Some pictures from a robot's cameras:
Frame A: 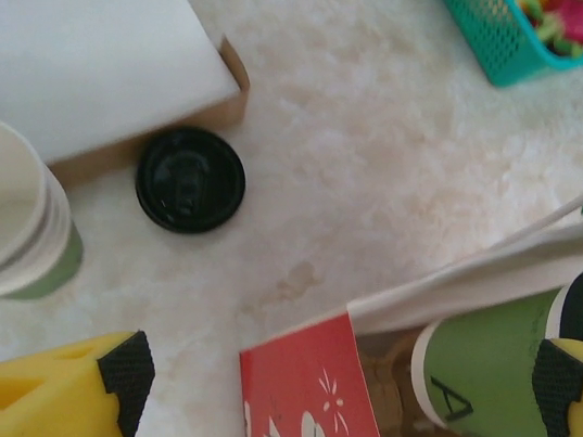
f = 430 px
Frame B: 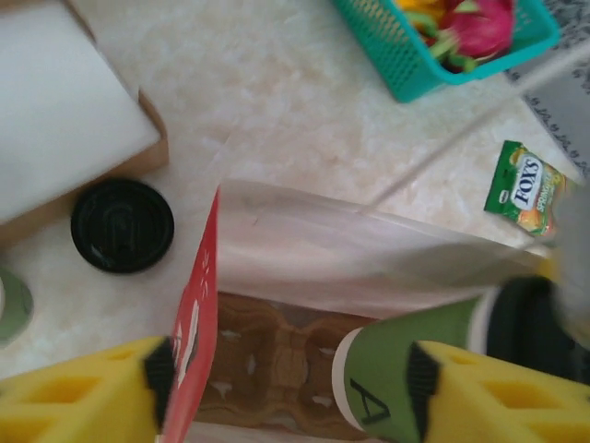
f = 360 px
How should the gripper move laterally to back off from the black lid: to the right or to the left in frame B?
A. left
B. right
B

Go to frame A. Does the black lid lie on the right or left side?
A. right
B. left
B

